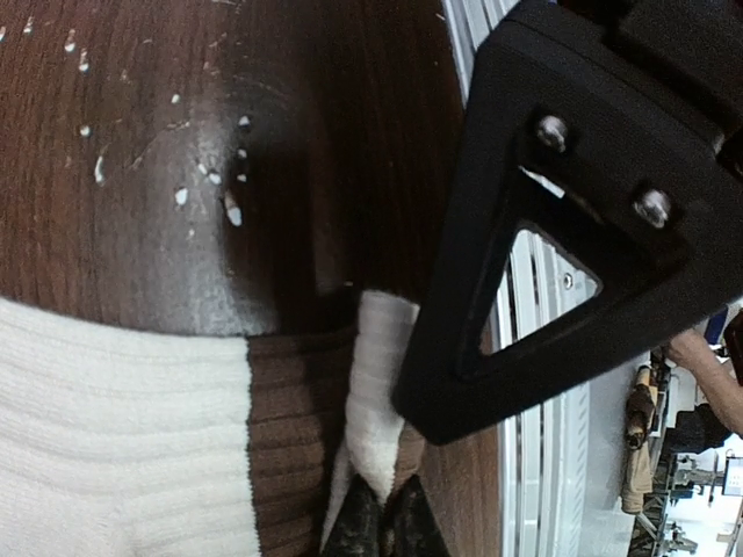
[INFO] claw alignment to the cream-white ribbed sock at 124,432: 50 millimetres left, 37 millimetres up
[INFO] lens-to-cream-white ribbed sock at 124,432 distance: 61 millimetres
